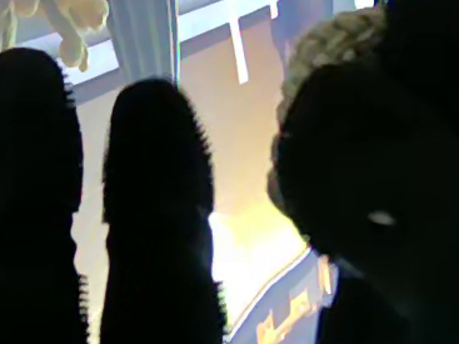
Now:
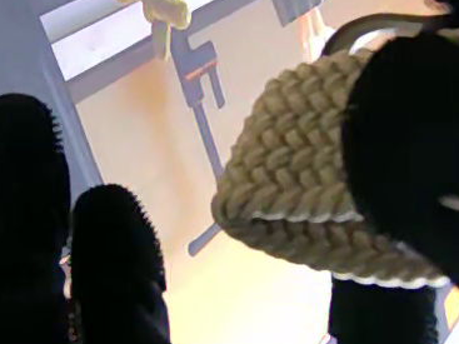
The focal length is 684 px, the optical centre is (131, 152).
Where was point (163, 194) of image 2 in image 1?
hidden
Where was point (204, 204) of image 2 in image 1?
hidden
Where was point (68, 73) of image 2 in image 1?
out of view
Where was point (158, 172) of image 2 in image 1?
out of view
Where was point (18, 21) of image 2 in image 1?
out of view
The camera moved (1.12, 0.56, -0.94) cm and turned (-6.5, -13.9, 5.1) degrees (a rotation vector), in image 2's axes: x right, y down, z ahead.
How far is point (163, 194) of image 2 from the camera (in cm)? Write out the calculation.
In image 1: hidden, so can't triangulate
Depth by eye ≈ 50.9 cm
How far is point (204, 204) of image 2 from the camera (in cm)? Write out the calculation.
In image 1: hidden, so can't triangulate
Depth by eye ≈ 54.1 cm
